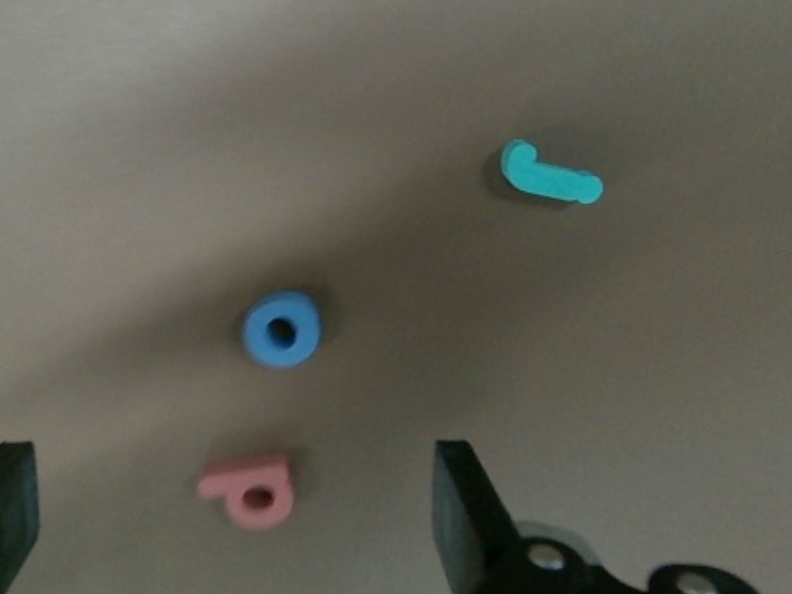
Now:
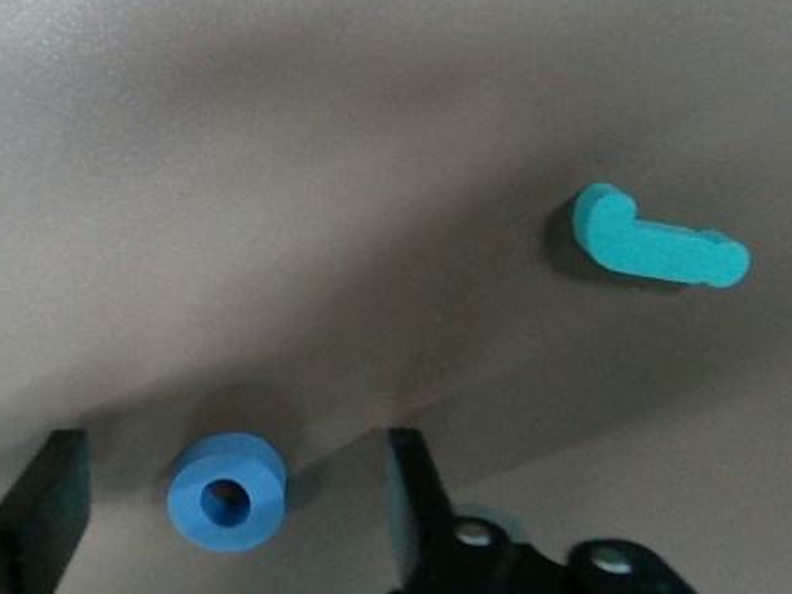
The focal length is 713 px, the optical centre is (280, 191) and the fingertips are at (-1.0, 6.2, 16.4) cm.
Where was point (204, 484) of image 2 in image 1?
[266, 323]
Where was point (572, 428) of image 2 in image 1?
[503, 294]
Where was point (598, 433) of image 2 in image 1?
[519, 298]
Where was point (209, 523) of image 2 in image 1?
[269, 348]
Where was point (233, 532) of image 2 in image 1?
[285, 353]
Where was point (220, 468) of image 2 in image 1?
[277, 311]
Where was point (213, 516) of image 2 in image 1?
[271, 343]
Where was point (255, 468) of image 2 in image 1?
[299, 310]
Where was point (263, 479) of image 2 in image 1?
[305, 316]
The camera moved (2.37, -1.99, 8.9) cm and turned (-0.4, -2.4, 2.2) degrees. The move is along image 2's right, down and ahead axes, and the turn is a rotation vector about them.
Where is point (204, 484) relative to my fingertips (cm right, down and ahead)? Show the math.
Same point in image 1: (266, 323)
Lens distortion: small
Without the rotation = (266, 323) rotated by (0.4, 2.4, -2.2) degrees = (301, 318)
Shift in y = 318 - 484 = -166 px
Pixels from centre = 318 - 191 = 127 px
Depth = (focal length * move down - pixels from centre * move ahead) / shift = (713 * (-1.99) - 127 * 8.9) / (-166) = (-1418.87 - 1130.3) / (-166) = -2549.17 / (-166) = 15.4 cm
Right of the camera = (x - centre x) * depth / focal length = (204 - 280) * 15.4 / 713 = -1.6 cm
Down from the camera = (y - centre y) * depth / focal length = (484 - 191) * 15.4 / 713 = 6.3 cm
Offset = (right, down, depth) - fingertips = (-1.6, 6.3, 15.4) - (-1.0, 6.2, 16.4) = (-0.6, 0.1, -1.0) cm
If I closed now, would that point be between the fingertips? yes
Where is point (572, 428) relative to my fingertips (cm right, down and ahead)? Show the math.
Same point in image 1: (503, 294)
Lens distortion: small
Without the rotation = (503, 294) rotated by (0.4, 2.4, -2.2) degrees = (540, 281)
Shift in y = 281 - 428 = -147 px
Pixels from centre = 281 - 191 = 90 px
Depth = (focal length * move down - pixels from centre * move ahead) / shift = (713 * (-1.99) - 90 * 8.9) / (-147) = (-1418.87 - 801) / (-147) = -2219.87 / (-147) = 15.1 cm
Right of the camera = (x - centre x) * depth / focal length = (572 - 280) * 15.1 / 713 = 6.2 cm
Down from the camera = (y - centre y) * depth / focal length = (428 - 191) * 15.1 / 713 = 5.0 cm
Offset = (right, down, depth) - fingertips = (6.2, 5.0, 15.1) - (-1.0, 6.2, 16.4) = (7.2, -1.2, -1.3) cm
If I closed now, would that point be between the fingertips? no
